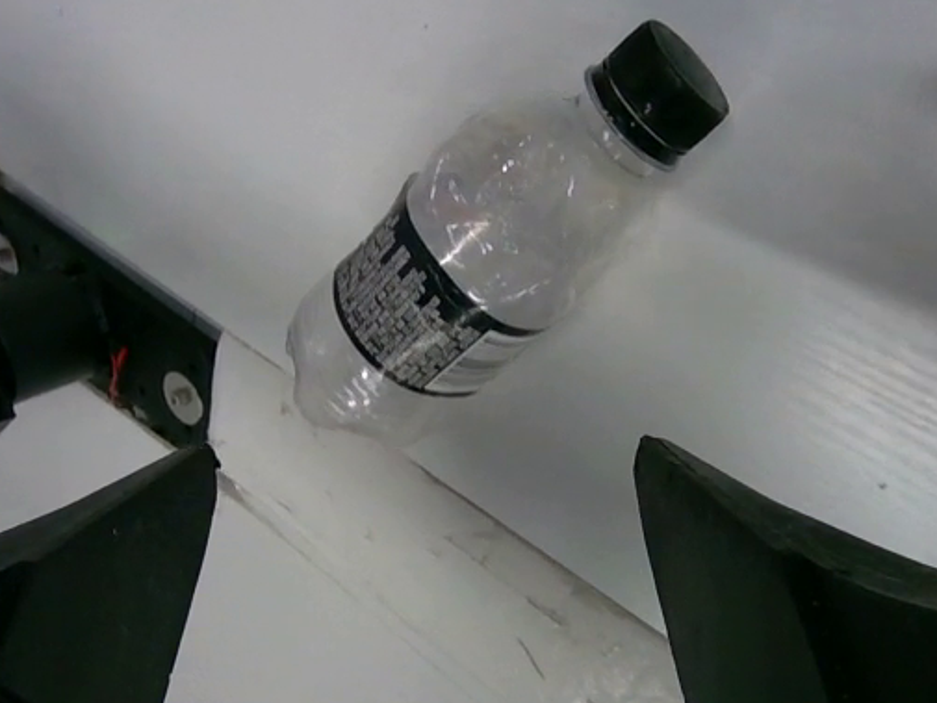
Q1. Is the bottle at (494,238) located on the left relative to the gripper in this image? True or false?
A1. False

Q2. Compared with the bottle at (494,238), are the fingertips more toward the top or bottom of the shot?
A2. Bottom

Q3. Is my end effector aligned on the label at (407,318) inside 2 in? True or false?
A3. True

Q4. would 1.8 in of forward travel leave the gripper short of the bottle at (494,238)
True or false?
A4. True

